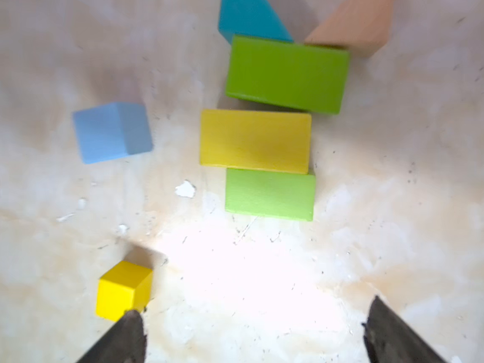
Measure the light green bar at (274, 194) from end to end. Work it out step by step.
True span ≈ 5.0 cm
Opposite edges: (226, 191), (314, 198)
Span in pixels = √((314 − 226)² + (198 − 191)²) = 88 px
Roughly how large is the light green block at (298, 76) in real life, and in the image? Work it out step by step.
True span ≈ 5.9 cm
Opposite edges: (229, 67), (344, 83)
Span in pixels = √((344 − 229)² + (83 − 67)²) = 116 px
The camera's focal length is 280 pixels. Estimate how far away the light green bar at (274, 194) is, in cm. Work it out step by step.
Depth = focal length × true span ÷ span in pixels = 280 × 5.0 ÷ 88 = 15.9 cm
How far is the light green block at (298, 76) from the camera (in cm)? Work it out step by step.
Depth = focal length × true span ÷ span in pixels = 280 × 5.9 ÷ 116 = 14.2 cm
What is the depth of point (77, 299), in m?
0.217
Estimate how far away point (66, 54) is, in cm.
19.6
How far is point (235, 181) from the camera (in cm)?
16.1
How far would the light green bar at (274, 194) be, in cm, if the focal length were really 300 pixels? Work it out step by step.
Depth = focal length × true span ÷ span in pixels = 300 × 5.0 ÷ 88 = 17.0 cm
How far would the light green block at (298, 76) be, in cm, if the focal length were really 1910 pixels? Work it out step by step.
Depth = focal length × true span ÷ span in pixels = 1910 × 5.9 ÷ 116 = 97.1 cm
